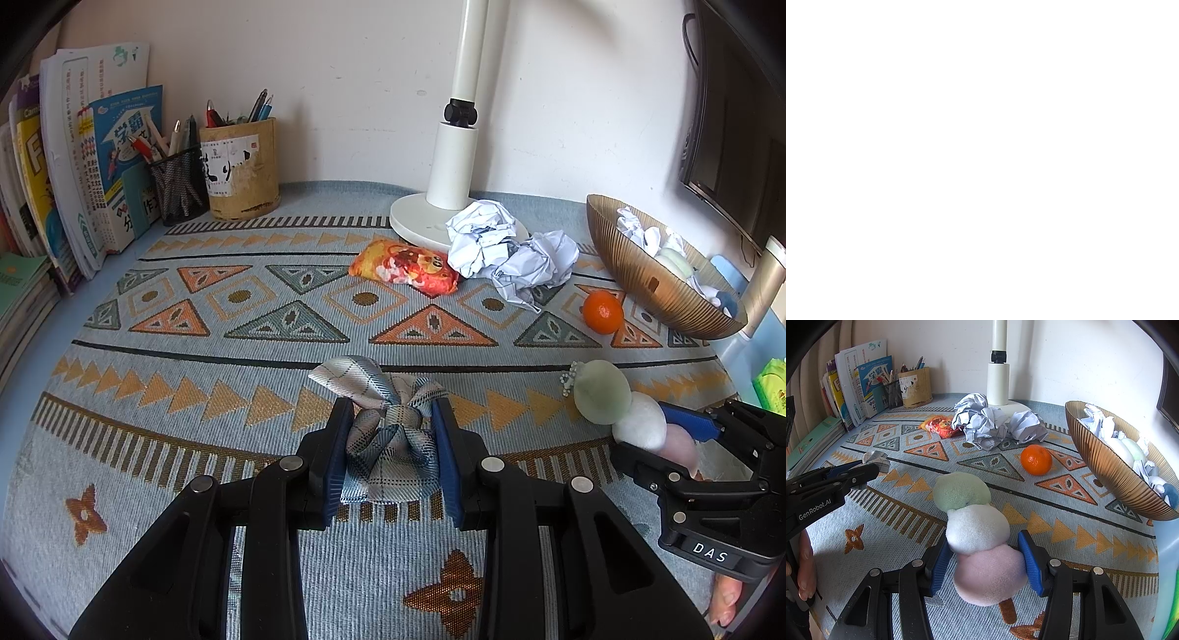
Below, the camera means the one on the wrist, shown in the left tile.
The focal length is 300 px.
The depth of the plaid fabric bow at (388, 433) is 10.6 cm.
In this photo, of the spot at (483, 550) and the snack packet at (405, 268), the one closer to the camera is the spot at (483, 550).
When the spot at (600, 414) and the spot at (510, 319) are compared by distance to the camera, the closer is the spot at (600, 414).
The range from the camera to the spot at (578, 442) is 14.4 cm.
